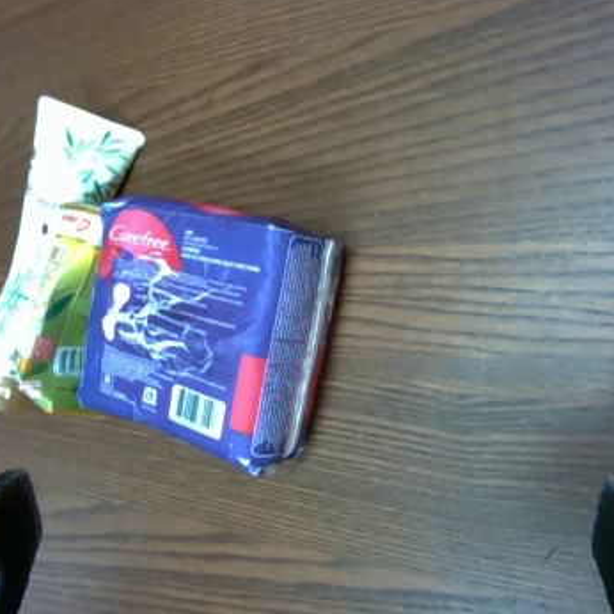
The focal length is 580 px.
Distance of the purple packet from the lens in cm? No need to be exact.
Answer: 28 cm
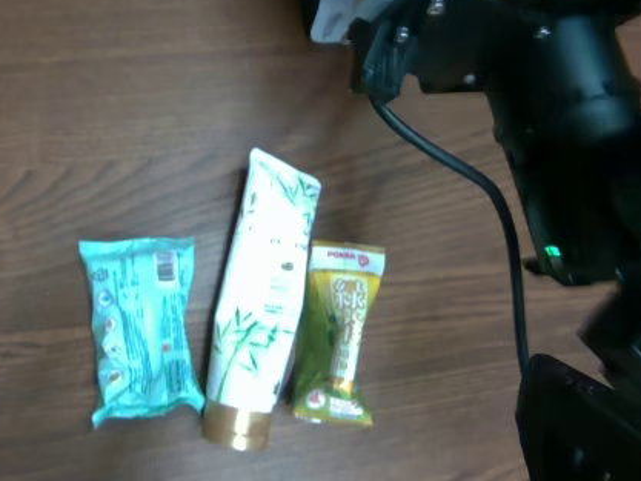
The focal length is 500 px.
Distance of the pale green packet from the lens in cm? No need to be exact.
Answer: 37 cm
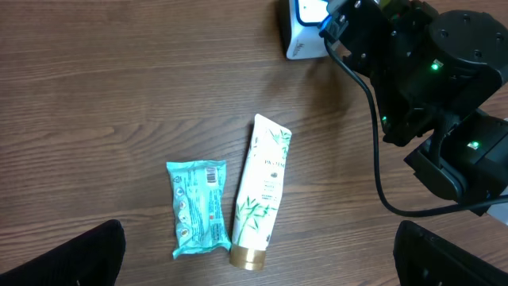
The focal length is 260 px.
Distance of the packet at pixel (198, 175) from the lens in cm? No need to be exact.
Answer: 37 cm
